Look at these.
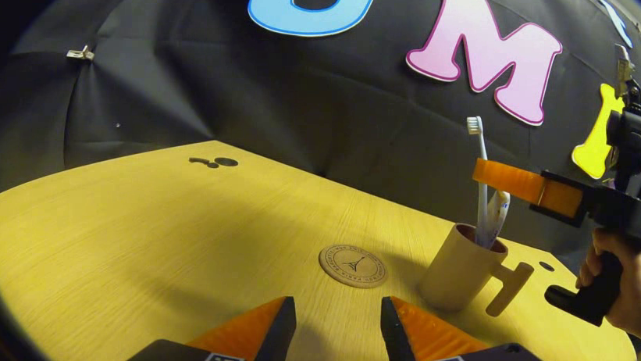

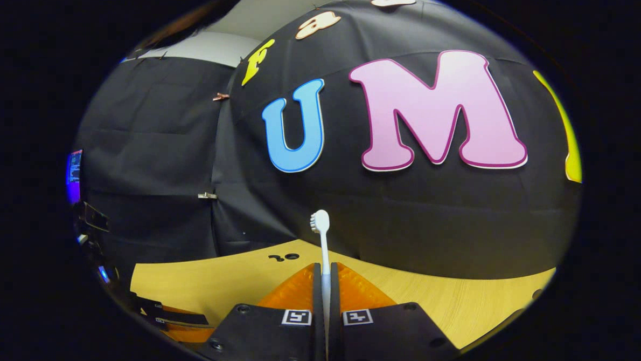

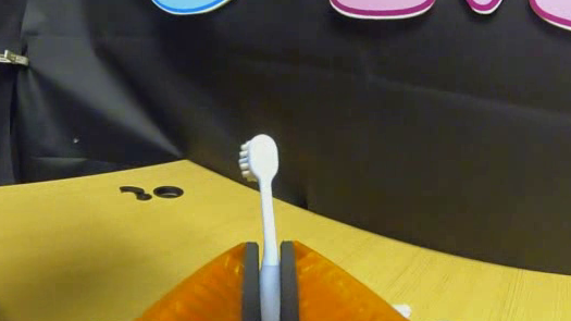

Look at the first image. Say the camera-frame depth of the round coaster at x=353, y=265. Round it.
28 cm

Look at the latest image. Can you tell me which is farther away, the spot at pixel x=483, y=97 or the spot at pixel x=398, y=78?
The spot at pixel x=398, y=78

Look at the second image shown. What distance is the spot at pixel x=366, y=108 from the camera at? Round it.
36 cm

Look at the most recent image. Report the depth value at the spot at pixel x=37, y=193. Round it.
51 cm

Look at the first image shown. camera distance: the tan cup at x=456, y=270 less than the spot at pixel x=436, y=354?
Nope

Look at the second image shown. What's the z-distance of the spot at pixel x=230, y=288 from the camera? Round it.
34 cm

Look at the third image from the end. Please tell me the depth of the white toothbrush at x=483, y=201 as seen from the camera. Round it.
22 cm

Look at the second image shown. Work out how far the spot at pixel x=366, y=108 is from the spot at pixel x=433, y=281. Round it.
51 cm

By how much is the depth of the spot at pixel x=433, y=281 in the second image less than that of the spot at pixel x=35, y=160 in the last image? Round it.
50 cm

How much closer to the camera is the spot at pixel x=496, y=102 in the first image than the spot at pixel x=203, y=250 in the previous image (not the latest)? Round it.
31 cm

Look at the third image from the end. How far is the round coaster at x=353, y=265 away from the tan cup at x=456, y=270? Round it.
12 cm

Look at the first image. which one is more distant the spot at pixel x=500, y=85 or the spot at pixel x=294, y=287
The spot at pixel x=500, y=85

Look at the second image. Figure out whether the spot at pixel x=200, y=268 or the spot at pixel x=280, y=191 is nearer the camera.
The spot at pixel x=200, y=268

